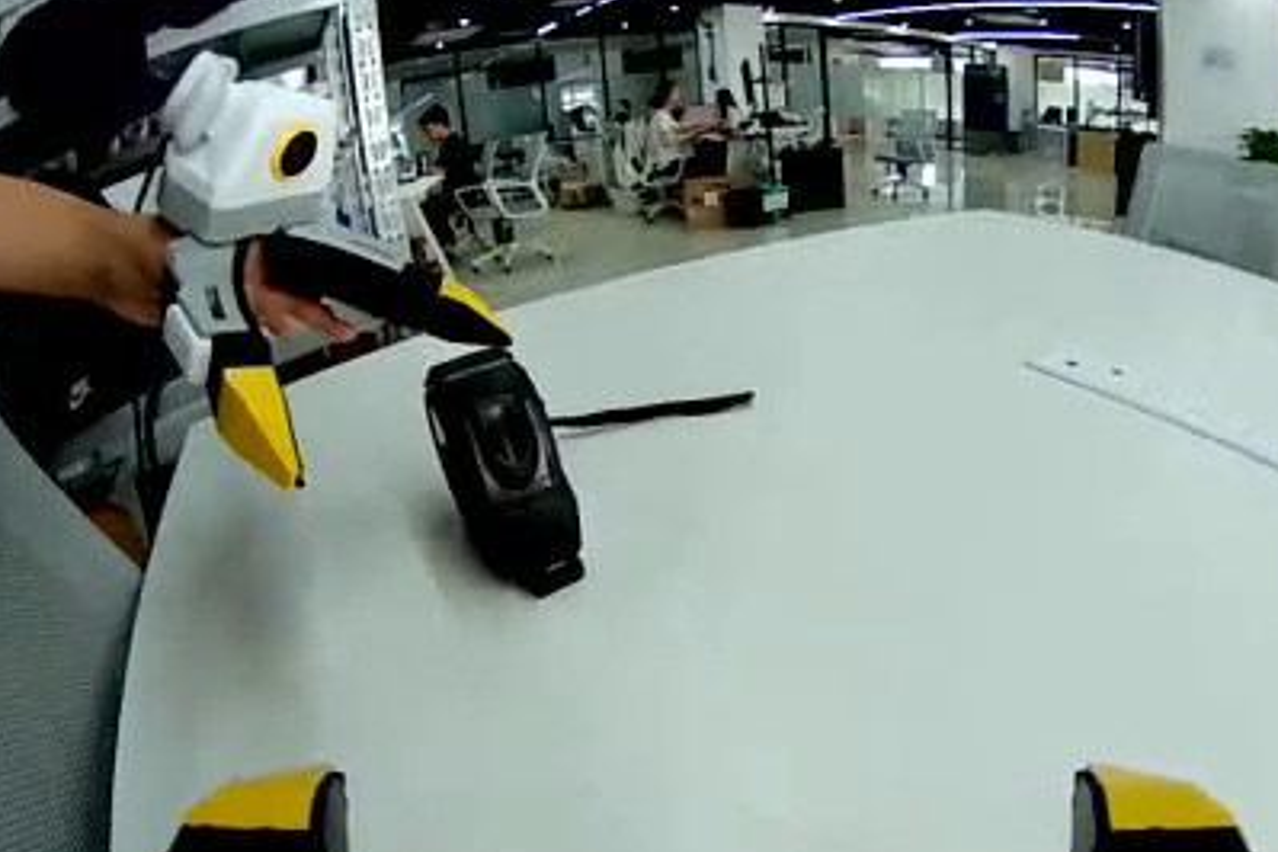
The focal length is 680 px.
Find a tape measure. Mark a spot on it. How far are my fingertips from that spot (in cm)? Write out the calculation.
Where the fingertips would meet: pixel (738, 771), depth ≈ 12.5 cm
Tape measure: pixel (507, 469), depth ≈ 26.5 cm
Forward = object depth - fingertip depth = 26.5 - 12.5 = 14.0 cm
Right of the fingertips ≈ -8.9 cm
Down from the fingertips ≈ -5.9 cm
Distance = √(forward² + right² + down²) = √(14.0² + (-8.9)² + (-5.9)²) = 17.6 cm
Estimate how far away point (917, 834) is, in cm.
16.6
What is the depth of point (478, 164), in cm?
461.7
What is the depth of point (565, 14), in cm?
525.9
